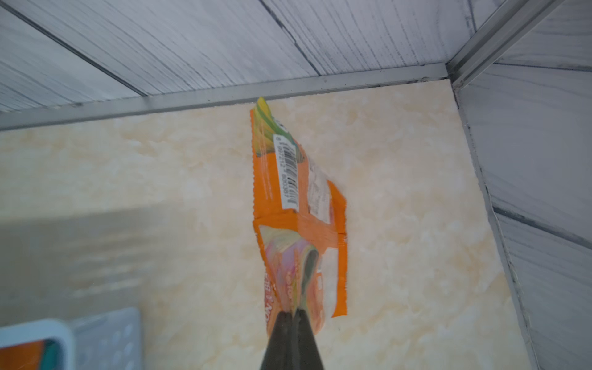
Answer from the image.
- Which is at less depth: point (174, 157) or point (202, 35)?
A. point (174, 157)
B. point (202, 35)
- B
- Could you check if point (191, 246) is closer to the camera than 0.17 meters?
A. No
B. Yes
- A
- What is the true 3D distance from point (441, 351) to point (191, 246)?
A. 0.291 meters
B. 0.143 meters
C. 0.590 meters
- A
